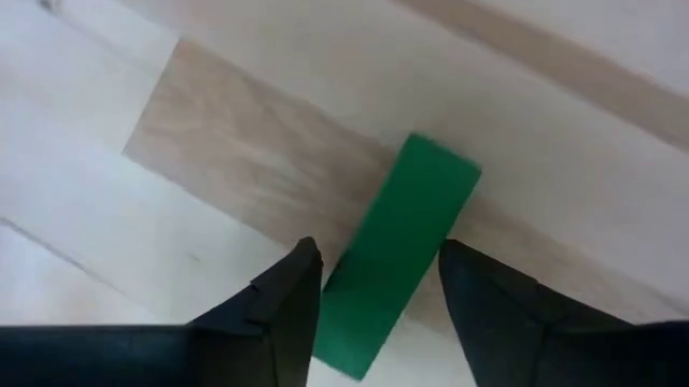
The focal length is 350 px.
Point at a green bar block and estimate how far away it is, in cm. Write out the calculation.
Location: (401, 255)
Endpoints: (328, 365), (447, 150)
Size in pixels = √((447 − 328)² + (365 − 150)²) = 246 px
Actual size ≈ 7.4 cm
Distance from the camera = focal length × actual size / size in pixels = 350 × 7.4 / 246 = 10.5 cm
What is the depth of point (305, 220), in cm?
11.8
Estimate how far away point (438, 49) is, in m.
0.11
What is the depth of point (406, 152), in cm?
10.4
